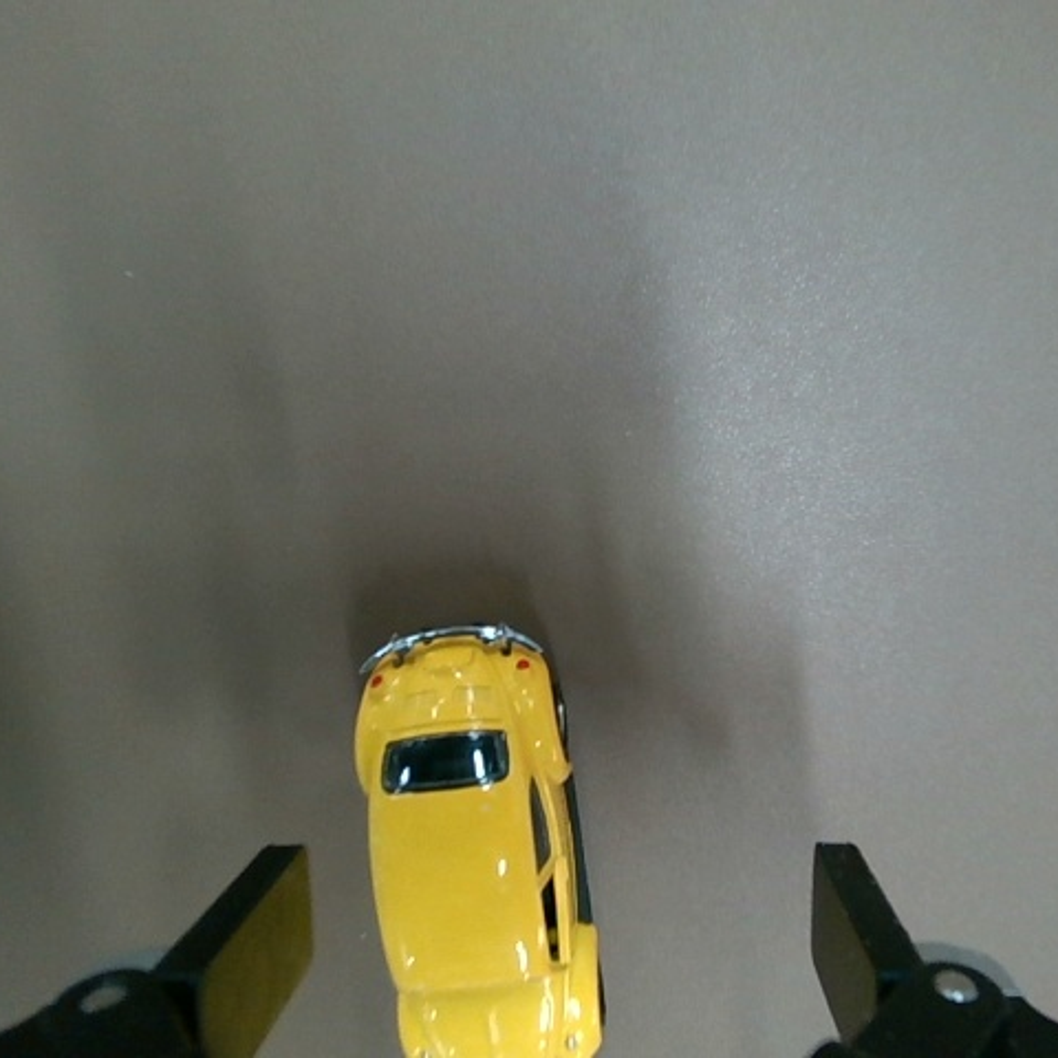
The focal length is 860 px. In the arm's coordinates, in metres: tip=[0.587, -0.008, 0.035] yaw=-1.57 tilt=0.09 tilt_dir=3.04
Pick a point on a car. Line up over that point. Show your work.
Car: pixel (490, 942)
Spot straight below the gripper: (573, 785)
Gap right in the picture ≈ -0.016 m
Gap up in the picture ≈ -0.023 m
Picture right, in the arm's axes = (cos(yaw), sin(yaw)) = (cos(-1.57), sin(-1.57)) = (0.001, -1.000)
Picture up, in the arm's axes = (-sin(yaw), cos(yaw)) = (1.000, 0.001)
Move = gap right × picture right + gap up × picture up = -0.016 × (0.001, -1.000) + (-0.023) × (1.000, 0.001) = (-0.023, 0.016) m
Target = tip + move = (0.587, -0.008) + (-0.023, 0.016) = (0.564, 0.008) m
Length of the move = √((-0.023)² + 0.016²) = 0.028 m
Lined up to begin with (within 0.02 m)? 0.028 ≥ 0.02, so no
